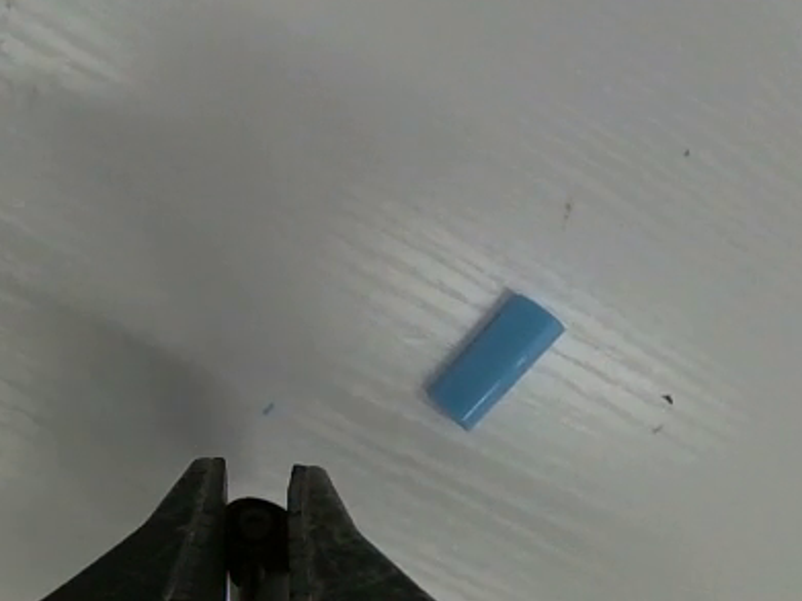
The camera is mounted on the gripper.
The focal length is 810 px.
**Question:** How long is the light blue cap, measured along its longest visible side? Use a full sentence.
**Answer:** The length of the light blue cap is about 0.030 m.

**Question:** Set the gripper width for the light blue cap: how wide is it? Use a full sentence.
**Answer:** To grasp the light blue cap, the gripper must open about 0.013 m.

